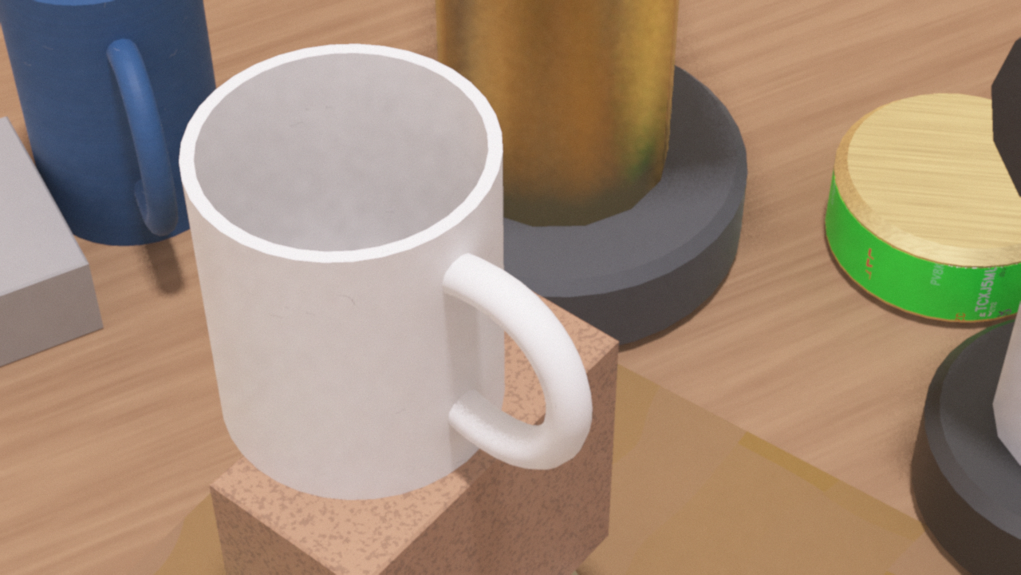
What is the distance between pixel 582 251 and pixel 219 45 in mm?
206

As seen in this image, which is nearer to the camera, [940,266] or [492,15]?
[492,15]

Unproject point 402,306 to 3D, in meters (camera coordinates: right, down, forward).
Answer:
(-0.023, 0.004, 0.411)

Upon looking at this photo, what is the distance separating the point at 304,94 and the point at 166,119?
0.690ft

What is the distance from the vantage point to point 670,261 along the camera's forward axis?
628 mm

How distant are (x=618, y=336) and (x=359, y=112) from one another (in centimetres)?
20.4

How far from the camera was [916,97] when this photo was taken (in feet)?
2.24

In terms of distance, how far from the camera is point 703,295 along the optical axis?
25.74 inches

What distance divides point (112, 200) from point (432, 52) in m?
0.15

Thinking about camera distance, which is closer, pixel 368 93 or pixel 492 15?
pixel 368 93

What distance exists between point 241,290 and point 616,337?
0.24 metres

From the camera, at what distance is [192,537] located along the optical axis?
1.950ft

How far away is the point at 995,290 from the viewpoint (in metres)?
0.64

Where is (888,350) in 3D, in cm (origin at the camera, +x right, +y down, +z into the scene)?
(12.6, 2.1, 64.7)

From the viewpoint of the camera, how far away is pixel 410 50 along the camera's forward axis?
2.478ft

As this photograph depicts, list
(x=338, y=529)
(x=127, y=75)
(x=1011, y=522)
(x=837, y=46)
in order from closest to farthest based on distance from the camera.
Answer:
1. (x=338, y=529)
2. (x=1011, y=522)
3. (x=127, y=75)
4. (x=837, y=46)

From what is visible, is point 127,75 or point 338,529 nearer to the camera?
point 338,529

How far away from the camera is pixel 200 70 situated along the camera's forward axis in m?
0.65

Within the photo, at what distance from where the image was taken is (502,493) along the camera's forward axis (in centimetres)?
47.7

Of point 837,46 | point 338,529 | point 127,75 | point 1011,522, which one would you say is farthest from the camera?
point 837,46

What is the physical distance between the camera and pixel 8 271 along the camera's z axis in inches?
24.75

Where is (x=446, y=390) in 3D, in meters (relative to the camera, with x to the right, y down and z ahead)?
(-0.015, 0.023, 0.439)
